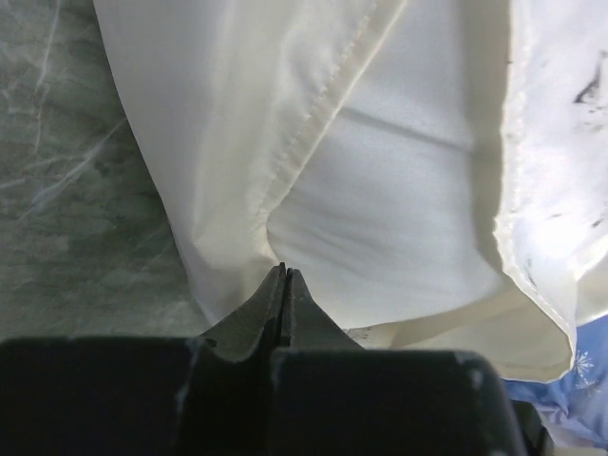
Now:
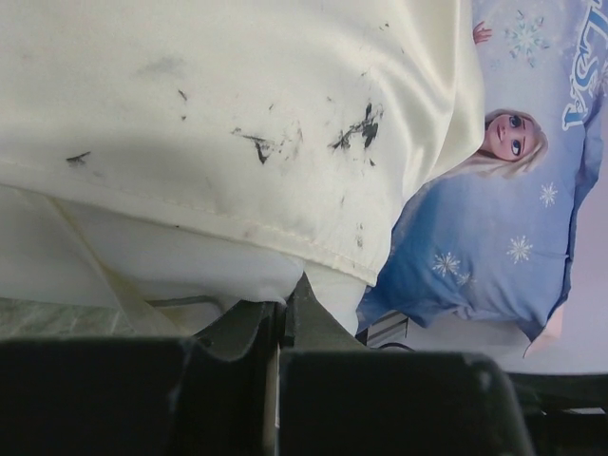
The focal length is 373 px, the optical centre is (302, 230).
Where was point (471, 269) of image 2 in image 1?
[601, 378]
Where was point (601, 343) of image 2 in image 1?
out of view
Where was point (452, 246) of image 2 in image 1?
[593, 347]
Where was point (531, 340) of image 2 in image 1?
out of view
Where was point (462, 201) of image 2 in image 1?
out of view
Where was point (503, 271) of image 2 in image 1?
out of view
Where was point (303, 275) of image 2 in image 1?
moved
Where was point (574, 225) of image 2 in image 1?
out of view
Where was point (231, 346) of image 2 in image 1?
on the gripper
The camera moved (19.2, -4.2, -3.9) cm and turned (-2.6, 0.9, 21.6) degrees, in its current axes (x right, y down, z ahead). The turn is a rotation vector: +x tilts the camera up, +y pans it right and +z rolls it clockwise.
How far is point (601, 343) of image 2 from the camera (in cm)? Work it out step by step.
Same point in image 1: out of view, so can't triangulate
Estimated depth ≈ 63.0 cm
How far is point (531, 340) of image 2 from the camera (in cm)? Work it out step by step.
Same point in image 1: out of view, so can't triangulate
Estimated depth ≈ 68.2 cm
